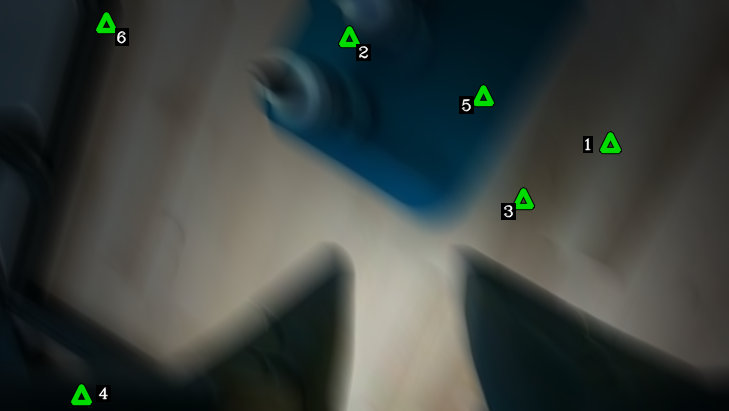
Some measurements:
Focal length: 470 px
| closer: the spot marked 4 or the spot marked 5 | spot marked 4 |
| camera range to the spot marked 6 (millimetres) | 359 |
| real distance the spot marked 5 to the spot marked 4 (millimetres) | 283 |
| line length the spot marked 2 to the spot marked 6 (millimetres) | 200 |
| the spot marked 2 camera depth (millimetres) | 303 |
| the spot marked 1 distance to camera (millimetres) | 273 |
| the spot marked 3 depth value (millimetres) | 289 |
